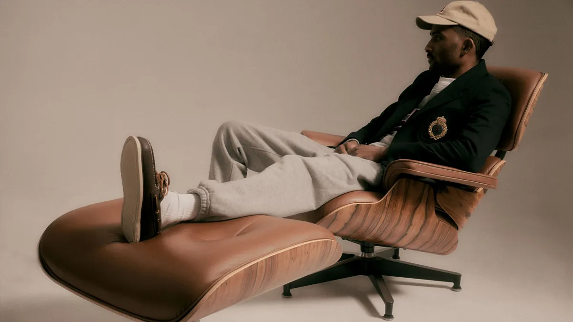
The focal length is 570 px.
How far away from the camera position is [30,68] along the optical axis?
3.34 meters

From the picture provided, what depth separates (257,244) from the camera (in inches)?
53.6

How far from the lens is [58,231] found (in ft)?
4.93

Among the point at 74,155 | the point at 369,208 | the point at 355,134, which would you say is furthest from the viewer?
the point at 74,155

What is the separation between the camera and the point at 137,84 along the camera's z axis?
11.4 ft

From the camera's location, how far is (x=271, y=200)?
5.57 feet

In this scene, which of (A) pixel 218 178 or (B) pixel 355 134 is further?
(B) pixel 355 134

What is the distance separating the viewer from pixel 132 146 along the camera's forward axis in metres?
1.35

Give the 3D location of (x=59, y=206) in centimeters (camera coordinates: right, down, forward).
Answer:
(-114, 23, 290)

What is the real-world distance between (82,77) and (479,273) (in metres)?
2.44

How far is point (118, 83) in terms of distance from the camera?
3.44m

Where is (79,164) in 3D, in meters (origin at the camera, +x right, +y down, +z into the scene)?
(-1.17, 0.02, 3.24)

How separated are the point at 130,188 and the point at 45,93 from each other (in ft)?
7.46

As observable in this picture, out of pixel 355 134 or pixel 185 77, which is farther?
pixel 185 77

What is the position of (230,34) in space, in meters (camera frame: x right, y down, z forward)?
(-0.35, -0.80, 3.60)

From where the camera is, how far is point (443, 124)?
6.97 ft

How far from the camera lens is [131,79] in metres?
3.46

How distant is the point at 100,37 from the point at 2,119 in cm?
73

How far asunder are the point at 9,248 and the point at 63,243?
1.13 meters

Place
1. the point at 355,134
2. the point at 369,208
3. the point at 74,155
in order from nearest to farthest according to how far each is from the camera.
the point at 369,208 → the point at 355,134 → the point at 74,155

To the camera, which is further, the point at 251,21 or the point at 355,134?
the point at 251,21

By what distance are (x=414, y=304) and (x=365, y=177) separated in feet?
1.83

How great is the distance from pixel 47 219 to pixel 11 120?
0.84 meters
